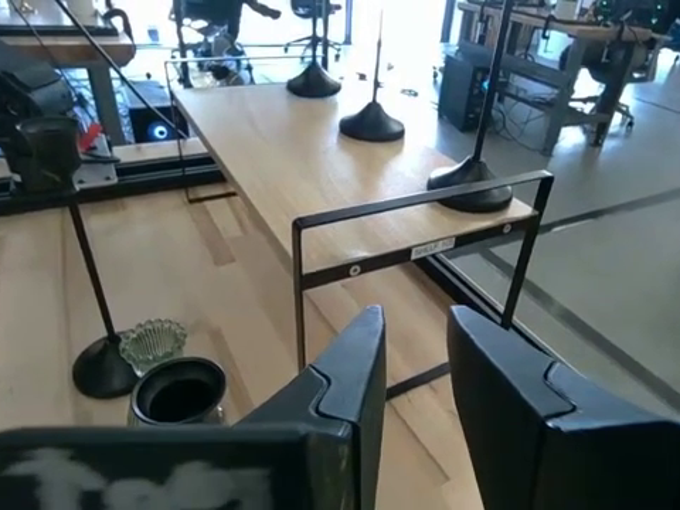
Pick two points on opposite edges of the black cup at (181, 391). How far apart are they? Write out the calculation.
Real size ≈ 3.2 cm
Opposite edges: (133, 391), (224, 391)
Size in the image = 224 − 133 = 91 px
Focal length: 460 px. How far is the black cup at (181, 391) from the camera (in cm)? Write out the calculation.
Depth = focal length × real size / size in the image = 460 × 3.2 / 91 = 16.2 cm
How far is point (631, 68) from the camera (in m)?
3.275
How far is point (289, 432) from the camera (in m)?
0.034
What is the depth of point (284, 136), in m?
0.450
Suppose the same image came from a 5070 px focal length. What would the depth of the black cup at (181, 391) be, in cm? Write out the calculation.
Depth = focal length × real size / size in the image = 5070 × 3.2 / 91 = 178.3 cm
